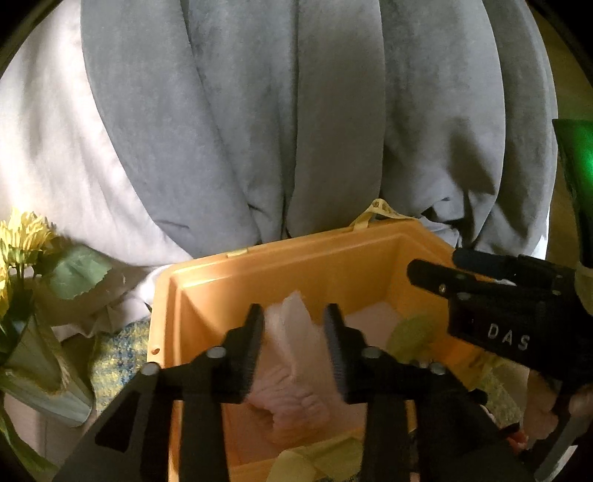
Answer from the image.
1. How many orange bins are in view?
There is one orange bin.
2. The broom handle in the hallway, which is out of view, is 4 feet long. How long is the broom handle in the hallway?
4 feet
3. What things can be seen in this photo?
There is an orange plastic bin with a pale, crumpled item in it, grey and white fabric, yellow flowers in a container, and black gripper parts.
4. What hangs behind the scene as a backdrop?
Grey and whitish draped fabric
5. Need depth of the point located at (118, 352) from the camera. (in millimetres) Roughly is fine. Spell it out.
two hundred eighteen millimetres
